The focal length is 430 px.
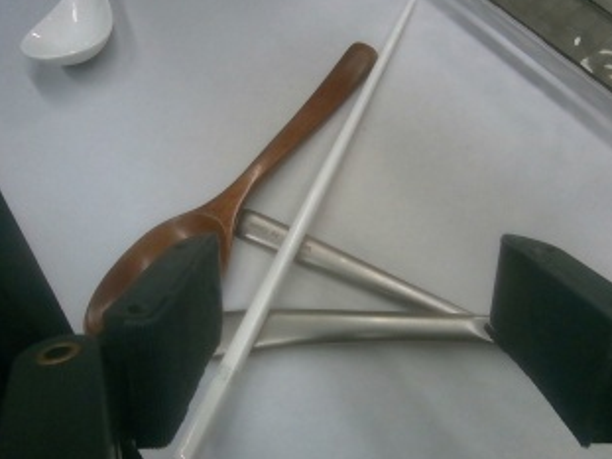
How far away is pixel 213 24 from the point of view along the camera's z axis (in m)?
0.24

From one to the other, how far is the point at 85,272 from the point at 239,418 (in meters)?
0.09

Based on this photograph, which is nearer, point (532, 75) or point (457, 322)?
point (457, 322)

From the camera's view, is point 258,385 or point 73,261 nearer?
point 258,385

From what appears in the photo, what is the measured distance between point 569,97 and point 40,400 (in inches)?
9.36

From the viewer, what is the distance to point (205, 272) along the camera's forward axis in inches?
3.54

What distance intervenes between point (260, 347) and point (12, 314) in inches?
5.75

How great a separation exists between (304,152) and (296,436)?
121 mm

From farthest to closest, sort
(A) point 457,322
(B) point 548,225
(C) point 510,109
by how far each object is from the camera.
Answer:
1. (C) point 510,109
2. (B) point 548,225
3. (A) point 457,322

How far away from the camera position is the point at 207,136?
209 mm

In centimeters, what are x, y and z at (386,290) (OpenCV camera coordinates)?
(3.3, 2.5, 17.3)

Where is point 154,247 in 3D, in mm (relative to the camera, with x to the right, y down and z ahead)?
(-60, 7, 170)

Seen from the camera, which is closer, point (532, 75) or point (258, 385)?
point (258, 385)

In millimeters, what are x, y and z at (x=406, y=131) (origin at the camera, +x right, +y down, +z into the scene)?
(48, -47, 204)

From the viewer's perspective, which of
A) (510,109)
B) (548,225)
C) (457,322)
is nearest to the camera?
(457,322)

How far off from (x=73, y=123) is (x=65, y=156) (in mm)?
19

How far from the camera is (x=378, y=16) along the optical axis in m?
0.23

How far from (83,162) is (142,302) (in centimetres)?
16.4

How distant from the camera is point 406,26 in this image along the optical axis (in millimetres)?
227

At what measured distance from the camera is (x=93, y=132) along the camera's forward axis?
0.21 metres

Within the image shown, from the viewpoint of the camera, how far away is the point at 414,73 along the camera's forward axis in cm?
21.6

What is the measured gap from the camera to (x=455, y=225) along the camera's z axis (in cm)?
18.4

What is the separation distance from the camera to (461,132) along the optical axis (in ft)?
0.66
